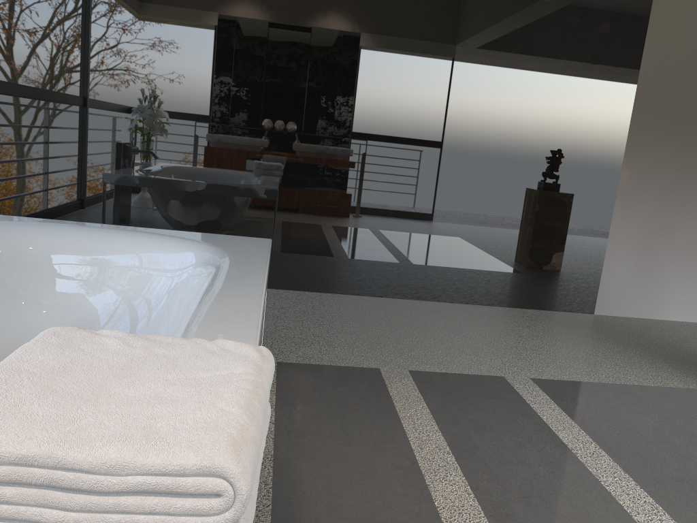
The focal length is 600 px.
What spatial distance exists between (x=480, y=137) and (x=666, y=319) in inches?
69.6

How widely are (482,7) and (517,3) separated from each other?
0.21 m

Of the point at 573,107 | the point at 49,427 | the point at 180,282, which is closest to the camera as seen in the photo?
the point at 49,427

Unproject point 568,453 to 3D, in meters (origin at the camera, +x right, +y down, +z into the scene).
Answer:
(0.72, 0.65, 1.97)

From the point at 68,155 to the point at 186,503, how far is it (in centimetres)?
331

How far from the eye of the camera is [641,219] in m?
3.84

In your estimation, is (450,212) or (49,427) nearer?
(49,427)

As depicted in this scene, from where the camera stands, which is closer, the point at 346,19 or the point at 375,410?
the point at 375,410

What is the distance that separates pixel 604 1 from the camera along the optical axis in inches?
140

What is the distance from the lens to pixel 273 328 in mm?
2922

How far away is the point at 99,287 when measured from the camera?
218cm

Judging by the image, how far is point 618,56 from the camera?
3623mm

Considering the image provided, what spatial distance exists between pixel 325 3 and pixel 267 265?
2.07 m

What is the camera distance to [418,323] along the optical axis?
327 cm

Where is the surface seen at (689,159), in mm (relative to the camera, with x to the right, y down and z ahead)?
(2144, -606, 3792)

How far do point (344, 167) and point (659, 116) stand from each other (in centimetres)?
198

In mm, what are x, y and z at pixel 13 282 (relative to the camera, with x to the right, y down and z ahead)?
(-1171, 96, 2113)

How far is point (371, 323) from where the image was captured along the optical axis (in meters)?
3.19

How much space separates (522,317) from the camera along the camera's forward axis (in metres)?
3.64

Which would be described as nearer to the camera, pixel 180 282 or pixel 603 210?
pixel 180 282

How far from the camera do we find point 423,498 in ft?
5.32

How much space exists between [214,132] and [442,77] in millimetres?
1361

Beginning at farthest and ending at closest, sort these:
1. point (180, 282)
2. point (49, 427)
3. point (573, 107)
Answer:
point (573, 107)
point (180, 282)
point (49, 427)
